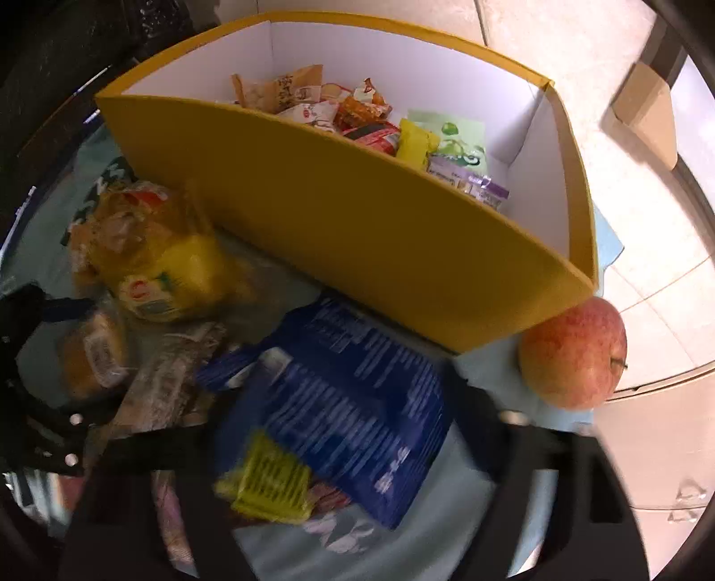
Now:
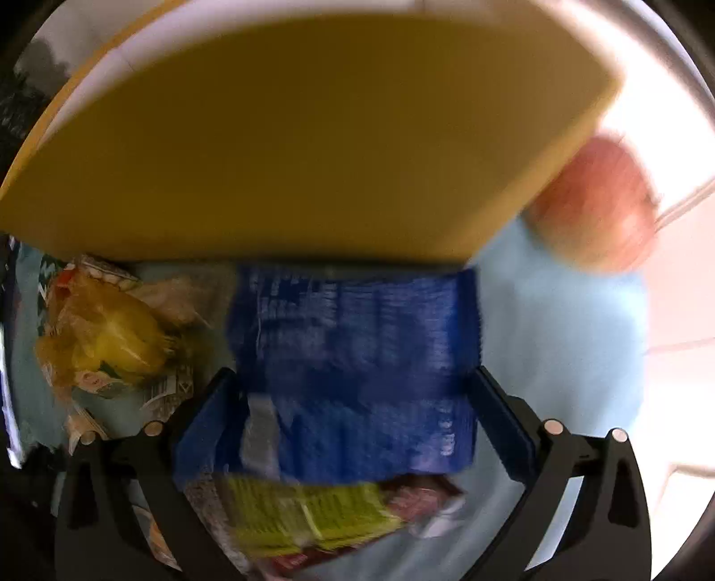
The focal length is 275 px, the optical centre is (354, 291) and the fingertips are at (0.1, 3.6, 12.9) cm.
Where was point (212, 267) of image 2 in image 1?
[270, 264]
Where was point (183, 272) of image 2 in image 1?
[247, 256]
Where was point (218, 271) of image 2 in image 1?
[276, 272]
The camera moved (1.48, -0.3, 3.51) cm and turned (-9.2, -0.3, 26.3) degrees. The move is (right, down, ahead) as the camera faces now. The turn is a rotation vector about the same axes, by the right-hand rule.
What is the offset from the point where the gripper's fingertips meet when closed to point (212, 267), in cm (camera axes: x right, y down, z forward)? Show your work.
In image 1: (270, 264)
Lens distortion: too large to triangulate
Estimated depth ≈ 13.7 cm
Right of the camera ≈ -7.9 cm
Down from the camera ≈ -1.3 cm
From the fingertips = (right, down, depth) - fingertips = (-7.9, -1.3, 13.7) - (0.1, 3.6, 12.9) = (-8.0, -4.9, 0.8) cm
If I closed now, would that point be between the fingertips? no
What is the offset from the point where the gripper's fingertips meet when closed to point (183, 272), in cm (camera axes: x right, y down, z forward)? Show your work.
In image 1: (247, 256)
Lens distortion: too large to triangulate
Estimated depth ≈ 13.7 cm
Right of the camera ≈ -9.9 cm
Down from the camera ≈ -1.1 cm
From the fingertips = (right, down, depth) - fingertips = (-9.9, -1.1, 13.7) - (0.1, 3.6, 12.9) = (-10.0, -4.7, 0.8) cm
If I closed now, would that point be between the fingertips? no
